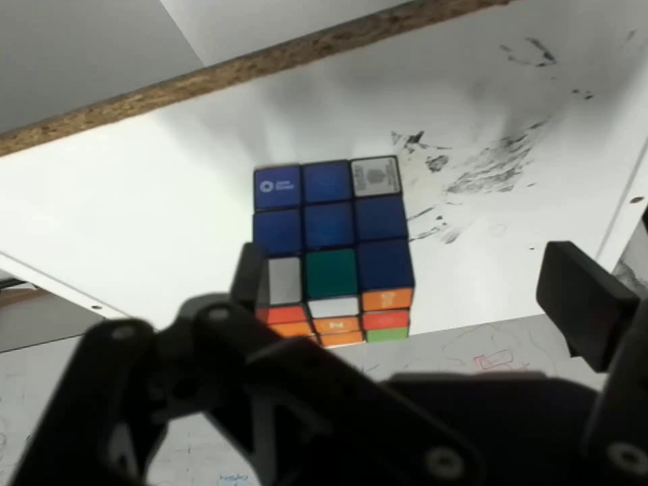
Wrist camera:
**What's the camera depth reading for the spot at column 279, row 221? Roughly is fine.**
199 millimetres.

**Tell me the distance from the viewpoint to the spot at column 363, row 380. Roughly is fine.**
85 millimetres.

**From where the camera stands, is the spot at column 475, row 237 or the spot at column 329, row 141 closer?**
The spot at column 329, row 141.

